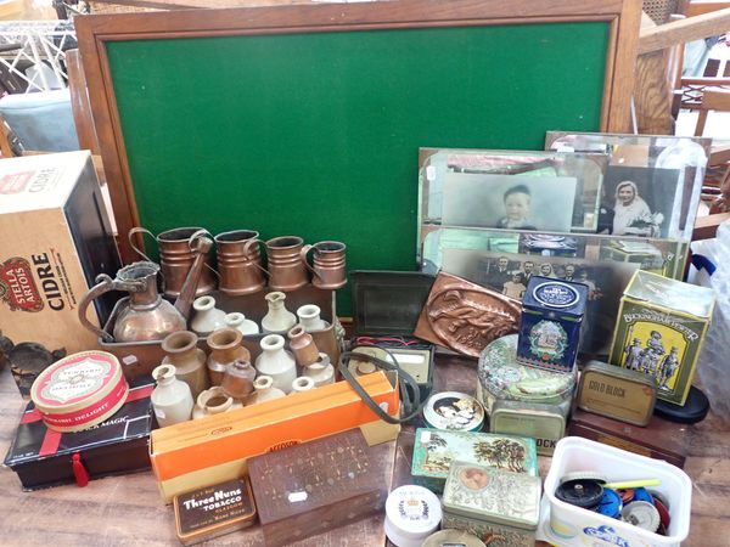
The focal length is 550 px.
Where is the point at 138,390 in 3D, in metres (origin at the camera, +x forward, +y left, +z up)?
(0.96, 0.40, -0.21)

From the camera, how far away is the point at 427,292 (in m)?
1.13

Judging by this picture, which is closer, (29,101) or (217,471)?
(217,471)

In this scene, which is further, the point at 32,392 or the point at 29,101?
the point at 29,101

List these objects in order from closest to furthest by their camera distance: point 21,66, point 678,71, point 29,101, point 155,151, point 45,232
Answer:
point 45,232 → point 155,151 → point 678,71 → point 29,101 → point 21,66

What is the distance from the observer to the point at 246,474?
2.78ft

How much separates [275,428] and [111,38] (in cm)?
83

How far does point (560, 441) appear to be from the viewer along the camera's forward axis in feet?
2.67

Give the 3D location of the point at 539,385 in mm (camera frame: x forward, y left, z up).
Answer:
(906, -289, -186)

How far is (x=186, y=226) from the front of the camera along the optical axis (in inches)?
48.8

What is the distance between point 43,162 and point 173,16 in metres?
0.39

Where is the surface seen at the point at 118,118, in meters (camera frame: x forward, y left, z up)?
(1.14, 0.52, 0.32)

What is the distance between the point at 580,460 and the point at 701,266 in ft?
1.81

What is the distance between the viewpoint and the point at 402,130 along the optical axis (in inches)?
43.0

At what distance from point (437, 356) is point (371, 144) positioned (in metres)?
0.46

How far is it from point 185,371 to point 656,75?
1091 mm

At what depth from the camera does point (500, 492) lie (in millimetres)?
733

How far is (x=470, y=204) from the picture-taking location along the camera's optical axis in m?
1.09

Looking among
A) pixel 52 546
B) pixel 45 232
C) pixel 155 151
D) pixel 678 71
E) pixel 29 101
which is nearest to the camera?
pixel 52 546

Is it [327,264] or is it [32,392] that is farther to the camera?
[327,264]

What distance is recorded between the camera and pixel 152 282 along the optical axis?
990 mm

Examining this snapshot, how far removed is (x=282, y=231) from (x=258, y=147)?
0.63 ft

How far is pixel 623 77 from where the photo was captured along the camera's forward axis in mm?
986
